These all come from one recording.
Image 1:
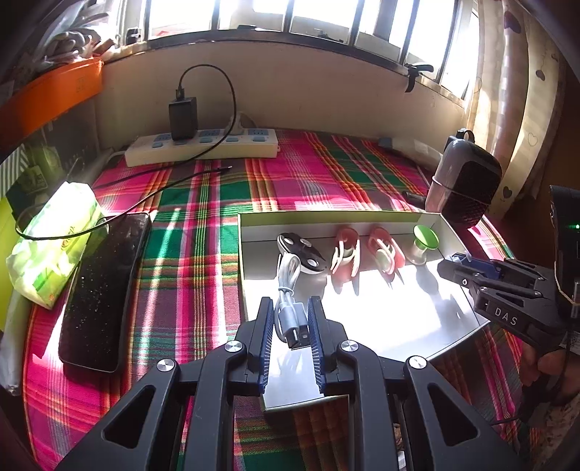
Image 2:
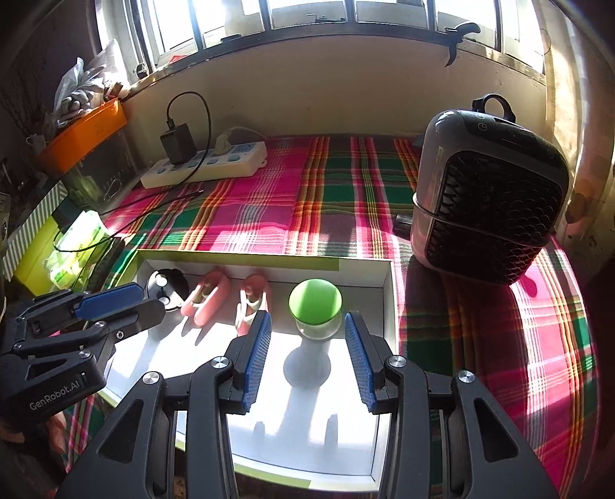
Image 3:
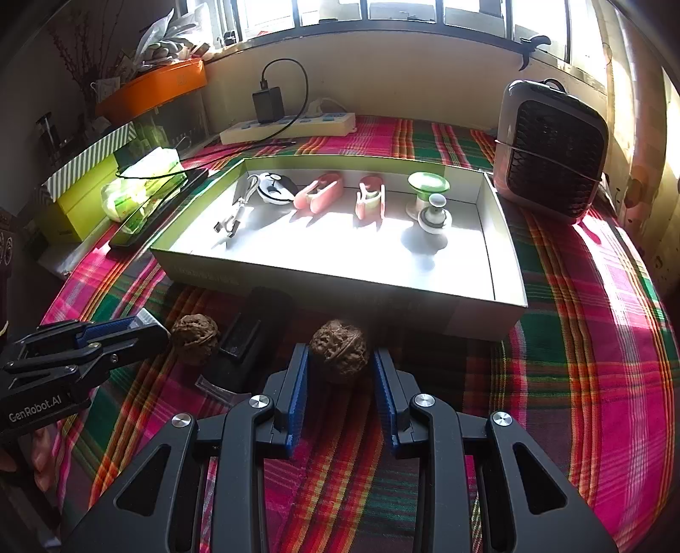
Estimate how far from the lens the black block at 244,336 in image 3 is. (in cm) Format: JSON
{"answer_cm": 12.3}
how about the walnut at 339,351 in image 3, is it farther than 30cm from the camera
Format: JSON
{"answer": false}
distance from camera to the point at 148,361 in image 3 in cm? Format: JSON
{"answer_cm": 13.9}
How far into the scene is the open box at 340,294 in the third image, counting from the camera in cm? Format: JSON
{"answer_cm": 13.1}
